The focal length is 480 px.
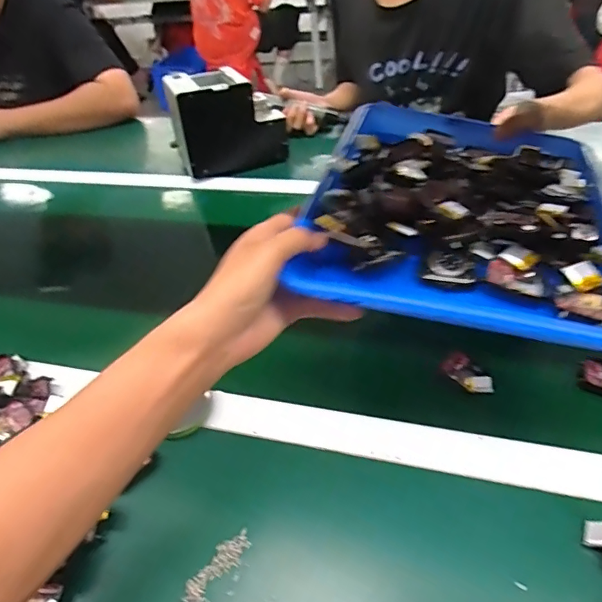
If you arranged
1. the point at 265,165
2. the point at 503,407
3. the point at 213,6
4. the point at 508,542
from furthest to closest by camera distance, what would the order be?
1. the point at 213,6
2. the point at 265,165
3. the point at 503,407
4. the point at 508,542

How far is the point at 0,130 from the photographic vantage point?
1056mm

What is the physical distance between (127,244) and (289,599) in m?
1.59

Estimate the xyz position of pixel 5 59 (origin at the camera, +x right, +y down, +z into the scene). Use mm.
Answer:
(-753, -616, 1214)

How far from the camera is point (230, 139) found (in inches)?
31.70

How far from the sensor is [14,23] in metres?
1.14

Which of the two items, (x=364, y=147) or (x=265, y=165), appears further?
(x=265, y=165)

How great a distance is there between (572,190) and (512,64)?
1.614 feet

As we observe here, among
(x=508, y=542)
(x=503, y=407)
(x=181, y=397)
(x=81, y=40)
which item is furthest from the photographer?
(x=81, y=40)

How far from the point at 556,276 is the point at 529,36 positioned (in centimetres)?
60.6

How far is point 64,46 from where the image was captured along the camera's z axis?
1.07 m

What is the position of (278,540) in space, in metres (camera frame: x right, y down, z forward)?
(-0.017, 0.179, 0.356)

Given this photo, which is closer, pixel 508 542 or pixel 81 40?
pixel 508 542

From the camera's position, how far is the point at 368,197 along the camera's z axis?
402 millimetres

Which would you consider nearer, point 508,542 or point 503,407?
point 508,542

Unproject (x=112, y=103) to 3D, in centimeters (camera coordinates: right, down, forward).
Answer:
(-45.5, -47.7, 115.2)

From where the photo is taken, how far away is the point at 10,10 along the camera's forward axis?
1.11m

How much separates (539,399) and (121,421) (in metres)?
0.36

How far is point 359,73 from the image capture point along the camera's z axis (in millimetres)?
999

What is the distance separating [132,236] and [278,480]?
1.53 metres

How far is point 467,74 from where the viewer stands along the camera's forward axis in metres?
0.88

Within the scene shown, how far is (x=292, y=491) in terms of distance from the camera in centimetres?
38.1

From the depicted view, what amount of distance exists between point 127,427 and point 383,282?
0.20m
